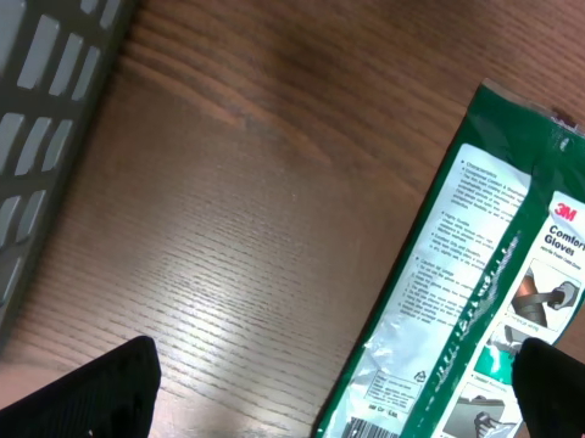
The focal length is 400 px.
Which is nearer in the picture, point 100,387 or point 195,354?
point 100,387

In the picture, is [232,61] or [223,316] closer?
[232,61]

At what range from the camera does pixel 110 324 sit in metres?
0.265

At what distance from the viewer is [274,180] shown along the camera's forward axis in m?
0.253

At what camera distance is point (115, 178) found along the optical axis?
0.253 meters

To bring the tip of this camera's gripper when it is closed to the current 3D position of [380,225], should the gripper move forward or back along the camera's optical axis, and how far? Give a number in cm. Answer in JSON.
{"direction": "forward", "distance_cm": 16.1}

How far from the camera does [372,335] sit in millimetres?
256

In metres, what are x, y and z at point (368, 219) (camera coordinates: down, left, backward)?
(0.000, -0.050, -0.256)

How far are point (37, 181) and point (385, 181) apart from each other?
0.614 ft

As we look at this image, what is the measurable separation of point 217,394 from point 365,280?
0.126 m

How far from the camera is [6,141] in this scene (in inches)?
6.16

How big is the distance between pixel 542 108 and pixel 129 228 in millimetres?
278

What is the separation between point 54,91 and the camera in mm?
175

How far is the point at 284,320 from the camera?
10.42 inches

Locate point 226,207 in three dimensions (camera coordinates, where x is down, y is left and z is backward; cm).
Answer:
(-0.7, 4.1, -25.5)

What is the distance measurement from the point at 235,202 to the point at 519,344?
20.6 centimetres

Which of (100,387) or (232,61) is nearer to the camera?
(100,387)

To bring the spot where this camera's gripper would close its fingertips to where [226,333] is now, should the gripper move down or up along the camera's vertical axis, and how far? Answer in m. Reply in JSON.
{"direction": "down", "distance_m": 0.042}

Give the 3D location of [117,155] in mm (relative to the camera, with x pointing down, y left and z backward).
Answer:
(-39, 105, -251)

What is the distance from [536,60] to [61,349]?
0.360 metres

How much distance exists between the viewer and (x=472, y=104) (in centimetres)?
24.4

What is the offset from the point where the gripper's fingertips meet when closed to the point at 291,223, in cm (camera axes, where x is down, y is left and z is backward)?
(-3.1, 0.9, -16.1)

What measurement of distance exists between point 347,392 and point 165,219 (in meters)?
0.164

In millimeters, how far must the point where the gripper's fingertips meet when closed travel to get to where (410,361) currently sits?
186

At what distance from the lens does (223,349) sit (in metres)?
0.268
